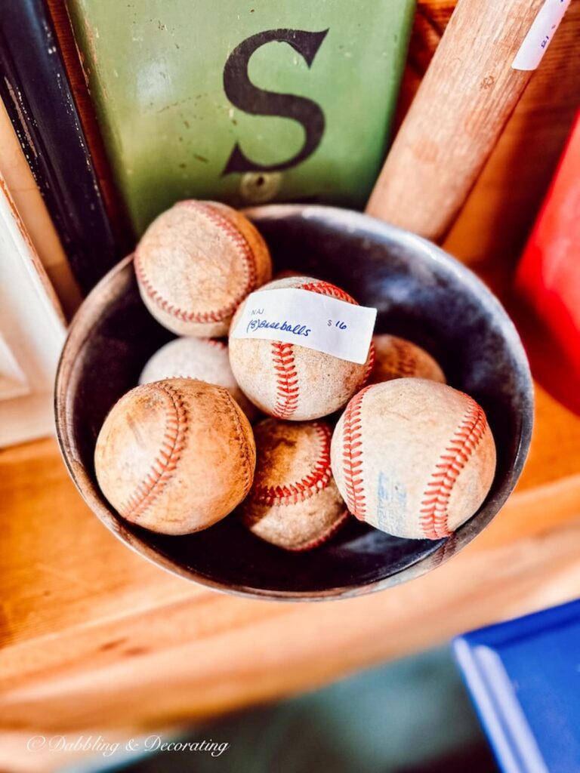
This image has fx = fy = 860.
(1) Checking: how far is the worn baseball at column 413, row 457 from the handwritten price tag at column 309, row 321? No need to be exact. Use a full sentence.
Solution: The estimated distance from the handwritten price tag at column 309, row 321 to the worn baseball at column 413, row 457 is 8 cm.
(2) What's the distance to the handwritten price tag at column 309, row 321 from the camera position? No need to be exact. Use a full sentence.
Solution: The handwritten price tag at column 309, row 321 sits 41 cm from the camera.
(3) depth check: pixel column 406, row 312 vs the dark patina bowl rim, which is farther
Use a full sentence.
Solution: Of pixel column 406, row 312 and the dark patina bowl rim, the more remote from the camera is pixel column 406, row 312.
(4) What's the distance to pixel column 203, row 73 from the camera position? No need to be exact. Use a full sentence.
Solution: From the lens, pixel column 203, row 73 is about 43 cm away.
